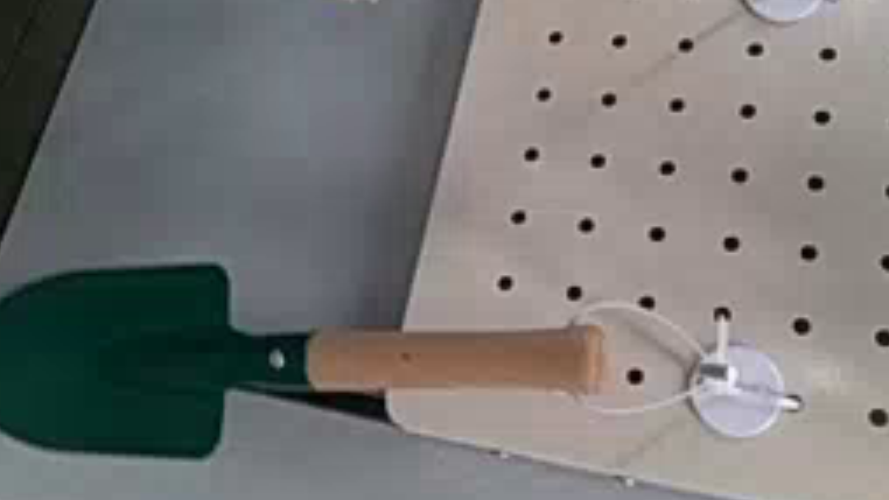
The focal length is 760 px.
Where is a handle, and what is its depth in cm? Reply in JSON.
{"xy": [362, 361], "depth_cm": 22.6}
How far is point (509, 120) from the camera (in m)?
0.336
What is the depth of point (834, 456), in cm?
26.8
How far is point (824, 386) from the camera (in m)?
0.276
